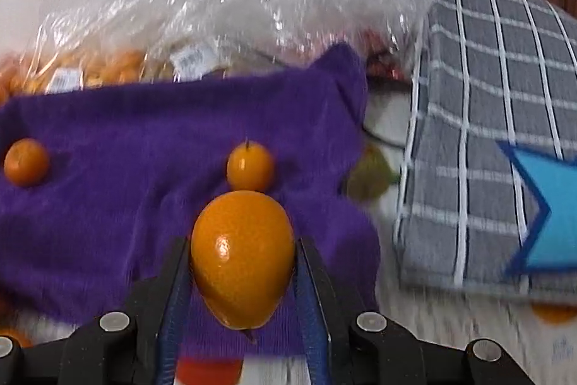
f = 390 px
width check, the oval orange fruit located at [243, 237] vs 0.05 m: is it wider
A) No B) Yes
=> A)
Which has the lower depth value, the oval orange fruit located at [243, 237] or the fluffy purple towel located at [138, 154]?
A) the fluffy purple towel B) the oval orange fruit
=> B)
Before I go further, how long is the oval orange fruit located at [243, 237]?
A) 0.08 m B) 0.04 m
=> B)
